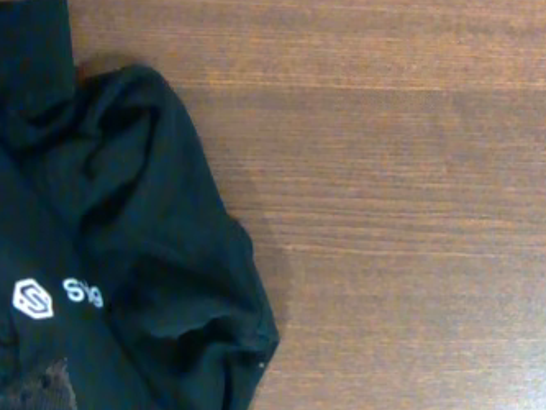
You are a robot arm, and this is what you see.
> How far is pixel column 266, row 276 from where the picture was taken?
Roughly 33.5 centimeters from the viewpoint.
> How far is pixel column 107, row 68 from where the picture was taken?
Roughly 35.0 centimeters from the viewpoint.
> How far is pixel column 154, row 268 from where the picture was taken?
Roughly 30.7 centimeters from the viewpoint.
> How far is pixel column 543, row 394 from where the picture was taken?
Roughly 31.5 centimeters from the viewpoint.
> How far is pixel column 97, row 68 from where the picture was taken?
Roughly 35.1 centimeters from the viewpoint.
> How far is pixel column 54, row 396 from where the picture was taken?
Roughly 9.4 centimeters from the viewpoint.
